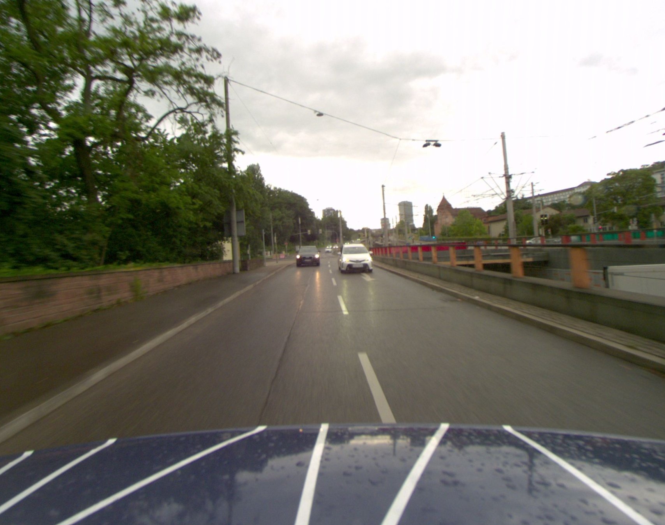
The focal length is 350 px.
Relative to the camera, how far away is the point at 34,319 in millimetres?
6851

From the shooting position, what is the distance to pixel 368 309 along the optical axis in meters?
11.7

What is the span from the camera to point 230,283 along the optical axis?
625 inches

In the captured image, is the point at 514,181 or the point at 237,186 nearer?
the point at 237,186

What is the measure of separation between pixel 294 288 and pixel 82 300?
24.5ft

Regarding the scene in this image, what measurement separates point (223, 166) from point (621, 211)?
87075mm

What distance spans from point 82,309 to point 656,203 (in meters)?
96.8

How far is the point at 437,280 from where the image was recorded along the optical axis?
13.4 metres

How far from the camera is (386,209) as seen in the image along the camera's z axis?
47716 mm

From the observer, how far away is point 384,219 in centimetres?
4781

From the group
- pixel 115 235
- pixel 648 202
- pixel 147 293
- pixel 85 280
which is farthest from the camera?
pixel 648 202

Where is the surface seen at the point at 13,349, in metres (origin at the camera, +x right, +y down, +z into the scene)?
(-5.65, 1.52, 6.24)

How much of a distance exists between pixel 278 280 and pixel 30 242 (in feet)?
31.9

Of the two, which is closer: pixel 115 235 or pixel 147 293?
pixel 147 293

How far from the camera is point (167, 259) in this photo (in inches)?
620

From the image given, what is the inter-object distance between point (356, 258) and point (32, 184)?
16.7 meters

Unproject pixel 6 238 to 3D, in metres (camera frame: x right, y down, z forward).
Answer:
(-7.32, -0.55, 7.79)

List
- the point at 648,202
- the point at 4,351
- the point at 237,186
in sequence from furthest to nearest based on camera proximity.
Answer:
the point at 648,202, the point at 237,186, the point at 4,351

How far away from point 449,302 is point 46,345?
10.1 metres

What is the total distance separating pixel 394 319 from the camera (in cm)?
999

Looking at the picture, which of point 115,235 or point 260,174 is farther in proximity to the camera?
point 260,174

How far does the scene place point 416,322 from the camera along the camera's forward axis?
941 cm

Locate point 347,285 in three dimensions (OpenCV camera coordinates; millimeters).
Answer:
(770, 1203, 18685)
